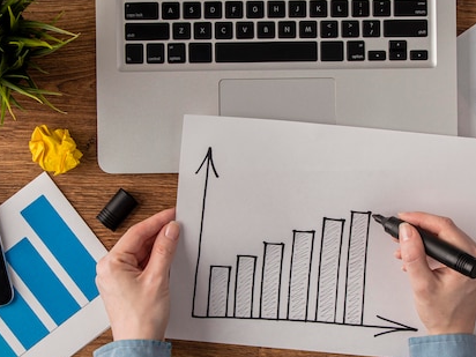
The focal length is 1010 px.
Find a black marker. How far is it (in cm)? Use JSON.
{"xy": [437, 248], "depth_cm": 90.7}
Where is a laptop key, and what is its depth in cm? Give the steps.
Location: (266, 52)
Opposite edges: (216, 52), (317, 51)
Size in pixels = √((317 − 216)² + (52 − 51)²) = 101 px
Real size ≈ 9.4 cm
Distance from the camera = focal length × real size ÷ size in pixels = 1010 × 9.4 ÷ 101 = 94.0 cm
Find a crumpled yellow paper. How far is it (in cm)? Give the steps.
Location: (54, 149)
Opposite edges: (32, 134), (75, 165)
Size in pixels = √((75 − 32)² + (165 − 134)²) = 53 px
Real size ≈ 4.9 cm
Distance from the camera = focal length × real size ÷ size in pixels = 1010 × 4.9 ÷ 53 = 93.4 cm
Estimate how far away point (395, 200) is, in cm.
94.9
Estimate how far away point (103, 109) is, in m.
0.936
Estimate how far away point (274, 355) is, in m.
0.952
